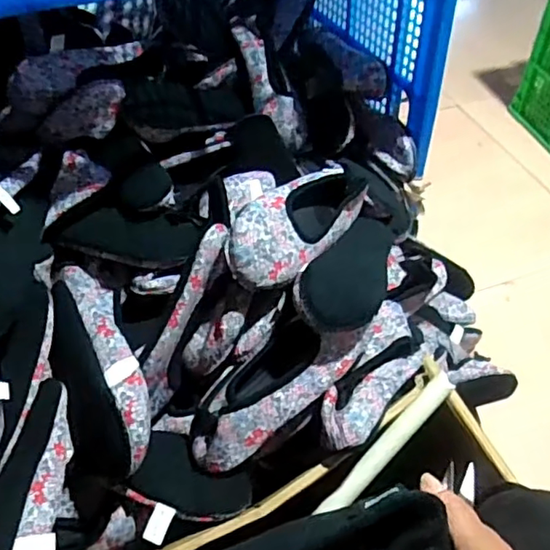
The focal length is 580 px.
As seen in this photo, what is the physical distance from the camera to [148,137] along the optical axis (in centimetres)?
83.1

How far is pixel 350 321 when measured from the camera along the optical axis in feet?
1.979

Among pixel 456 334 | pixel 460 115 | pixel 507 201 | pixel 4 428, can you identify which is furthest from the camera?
pixel 460 115

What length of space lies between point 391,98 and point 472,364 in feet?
1.457

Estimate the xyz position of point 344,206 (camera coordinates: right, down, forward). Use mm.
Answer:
(89, -88, 745)

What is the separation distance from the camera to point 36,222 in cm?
72.0

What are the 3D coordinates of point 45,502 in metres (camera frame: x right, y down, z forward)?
(-0.224, 0.222, 0.565)

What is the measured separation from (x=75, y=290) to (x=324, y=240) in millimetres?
307

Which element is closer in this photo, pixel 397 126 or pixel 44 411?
pixel 44 411

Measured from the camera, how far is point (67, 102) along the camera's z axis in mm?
799

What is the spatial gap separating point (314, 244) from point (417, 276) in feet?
0.598

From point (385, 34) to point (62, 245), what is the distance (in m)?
0.601

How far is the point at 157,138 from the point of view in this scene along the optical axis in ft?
2.730

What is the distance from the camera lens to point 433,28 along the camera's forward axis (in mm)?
811

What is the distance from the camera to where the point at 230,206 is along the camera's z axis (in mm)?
719

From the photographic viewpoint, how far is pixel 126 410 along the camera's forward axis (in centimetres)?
57.0

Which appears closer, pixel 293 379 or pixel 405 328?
pixel 293 379

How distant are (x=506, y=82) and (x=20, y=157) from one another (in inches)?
62.97

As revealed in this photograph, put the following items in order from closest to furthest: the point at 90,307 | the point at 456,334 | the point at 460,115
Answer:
the point at 90,307
the point at 456,334
the point at 460,115

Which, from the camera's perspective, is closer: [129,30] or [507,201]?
[129,30]

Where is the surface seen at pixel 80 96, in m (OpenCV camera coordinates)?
(-0.266, -0.244, 0.791)

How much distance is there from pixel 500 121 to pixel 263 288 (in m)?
1.263

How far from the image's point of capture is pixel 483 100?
1717 mm
